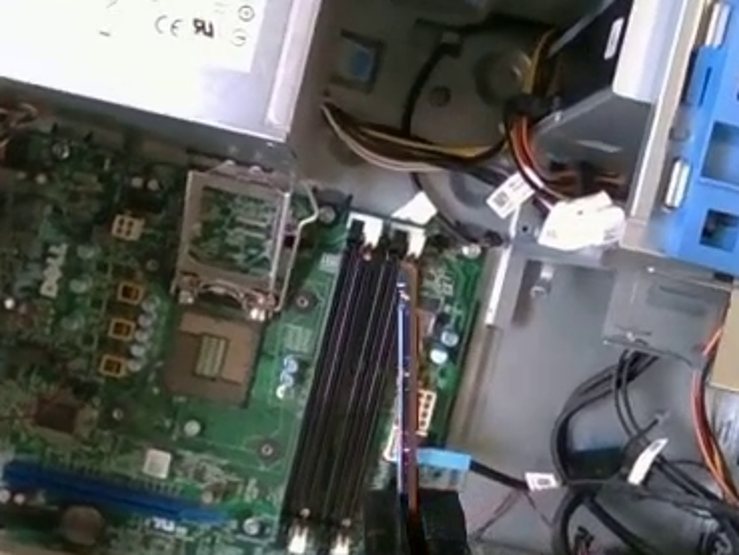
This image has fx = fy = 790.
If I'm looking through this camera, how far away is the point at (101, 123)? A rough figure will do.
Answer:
37cm
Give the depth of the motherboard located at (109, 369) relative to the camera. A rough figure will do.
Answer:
38cm
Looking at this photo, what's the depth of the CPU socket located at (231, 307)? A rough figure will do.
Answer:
38cm
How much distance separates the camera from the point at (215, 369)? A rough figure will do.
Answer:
38cm
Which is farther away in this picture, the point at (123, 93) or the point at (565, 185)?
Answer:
the point at (565, 185)
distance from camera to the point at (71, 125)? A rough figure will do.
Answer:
38cm
